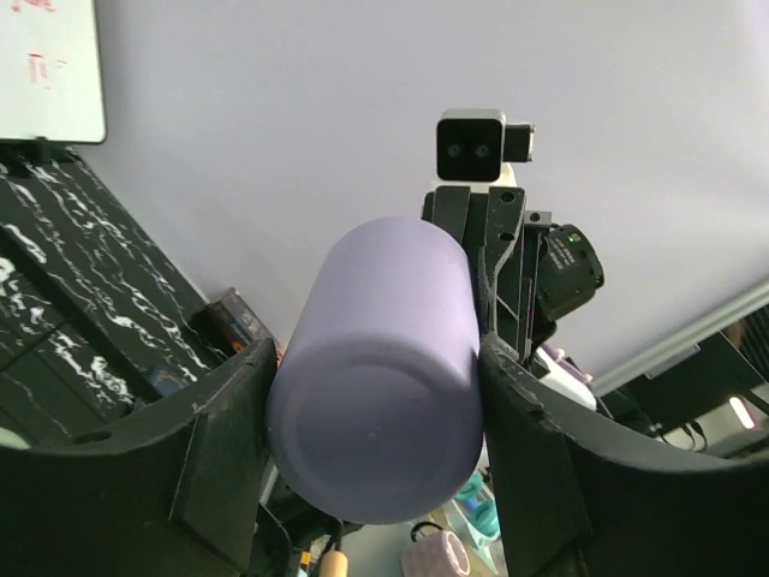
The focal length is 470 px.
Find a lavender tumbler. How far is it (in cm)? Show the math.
Position in the image: (375, 420)
Endpoints: (277, 375), (476, 367)
Apparent span = √((476 - 277)² + (375 - 367)²) = 199 px
Physical span ≈ 5.4 cm
Depth = focal length × physical span / apparent span = 470 × 5.4 / 199 = 12.8 cm
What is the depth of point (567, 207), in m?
0.76
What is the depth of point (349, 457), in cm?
12.6
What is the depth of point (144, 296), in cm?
62.6
